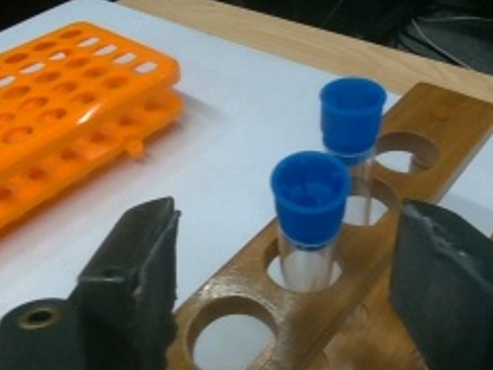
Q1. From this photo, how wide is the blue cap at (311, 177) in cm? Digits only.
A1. 1.5

